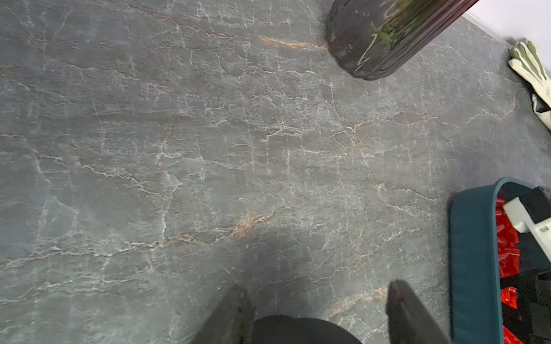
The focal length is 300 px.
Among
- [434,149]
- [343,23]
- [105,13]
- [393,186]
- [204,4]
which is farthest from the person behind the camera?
[434,149]

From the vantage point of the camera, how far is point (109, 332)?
0.732 feet

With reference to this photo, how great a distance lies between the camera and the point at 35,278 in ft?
0.69

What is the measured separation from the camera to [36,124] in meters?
0.22

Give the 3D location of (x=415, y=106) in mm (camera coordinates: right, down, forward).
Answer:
(187, -82, 370)

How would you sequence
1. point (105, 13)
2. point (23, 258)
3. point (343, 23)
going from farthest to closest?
point (343, 23) > point (105, 13) > point (23, 258)

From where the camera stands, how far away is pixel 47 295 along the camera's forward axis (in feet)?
0.70

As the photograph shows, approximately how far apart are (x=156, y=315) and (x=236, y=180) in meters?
0.10

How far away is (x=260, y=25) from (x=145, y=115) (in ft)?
0.45

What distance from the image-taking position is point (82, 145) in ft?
0.74

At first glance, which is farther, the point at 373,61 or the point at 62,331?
the point at 373,61

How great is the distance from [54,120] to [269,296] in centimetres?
20.1

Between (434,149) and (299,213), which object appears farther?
(434,149)

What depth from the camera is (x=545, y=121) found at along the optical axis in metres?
0.51

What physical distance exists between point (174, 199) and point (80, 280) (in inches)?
2.77

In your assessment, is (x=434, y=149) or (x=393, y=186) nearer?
(x=393, y=186)

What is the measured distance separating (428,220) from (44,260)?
0.36 m

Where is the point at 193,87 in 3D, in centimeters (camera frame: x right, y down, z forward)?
(-6.9, -6.9, 25.9)

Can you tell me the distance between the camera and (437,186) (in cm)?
36.7

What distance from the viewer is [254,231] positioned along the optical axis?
0.27 meters

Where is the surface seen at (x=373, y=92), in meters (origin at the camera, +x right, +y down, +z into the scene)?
(0.119, -0.090, 0.341)

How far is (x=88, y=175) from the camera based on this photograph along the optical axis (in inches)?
8.91

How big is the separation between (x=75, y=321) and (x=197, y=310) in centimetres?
7.3
